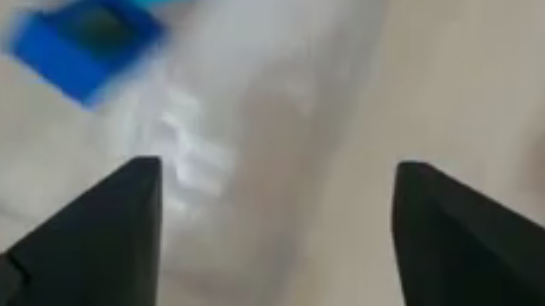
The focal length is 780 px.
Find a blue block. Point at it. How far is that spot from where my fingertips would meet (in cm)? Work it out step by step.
Where the fingertips would meet: at (274, 193), depth ≈ 11.0 cm
Blue block: at (82, 39), depth ≈ 25.4 cm
Forward = object depth − fingertip depth = 25.4 − 11.0 = 14.4 cm
Right of the fingertips ≈ -5.0 cm
Down from the fingertips ≈ -2.5 cm
Straight-line distance = √(forward² + right² + down²) = √(14.4² + (-5.0)² + (-2.5)²) = 15.4 cm
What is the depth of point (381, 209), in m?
0.300
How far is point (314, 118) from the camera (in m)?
0.298
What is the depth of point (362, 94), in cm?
29.0
